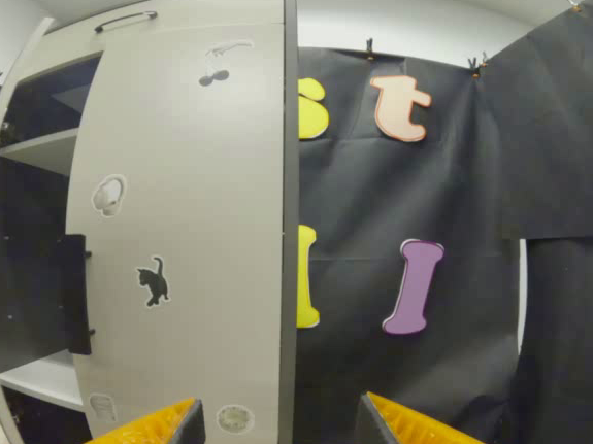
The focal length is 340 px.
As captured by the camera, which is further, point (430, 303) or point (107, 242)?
point (430, 303)

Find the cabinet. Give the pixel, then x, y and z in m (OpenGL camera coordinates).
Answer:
(25, 234), at (-0.510, -0.001, -0.468)

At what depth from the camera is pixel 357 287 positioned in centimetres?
86.0

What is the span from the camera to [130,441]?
0.08 metres

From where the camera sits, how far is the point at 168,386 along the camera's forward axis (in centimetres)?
31.5

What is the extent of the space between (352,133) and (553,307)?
2.540 ft

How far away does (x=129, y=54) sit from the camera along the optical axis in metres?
0.39

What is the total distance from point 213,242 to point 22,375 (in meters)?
0.45

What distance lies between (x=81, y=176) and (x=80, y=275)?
0.469 ft

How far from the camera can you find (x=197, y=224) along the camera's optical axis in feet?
1.12

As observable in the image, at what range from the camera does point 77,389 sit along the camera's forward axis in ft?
1.12

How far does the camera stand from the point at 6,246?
0.42m

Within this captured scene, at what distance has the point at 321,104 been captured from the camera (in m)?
0.95

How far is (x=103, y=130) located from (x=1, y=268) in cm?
34.5

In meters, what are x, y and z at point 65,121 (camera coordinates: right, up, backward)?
(-0.500, 0.283, -0.571)

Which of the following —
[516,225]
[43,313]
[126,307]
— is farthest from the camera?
[516,225]

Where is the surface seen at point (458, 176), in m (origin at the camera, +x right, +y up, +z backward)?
(0.481, 0.169, -0.893)

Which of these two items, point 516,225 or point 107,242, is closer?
point 107,242

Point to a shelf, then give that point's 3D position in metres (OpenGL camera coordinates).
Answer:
(51, 145), at (-0.405, 0.168, -0.430)
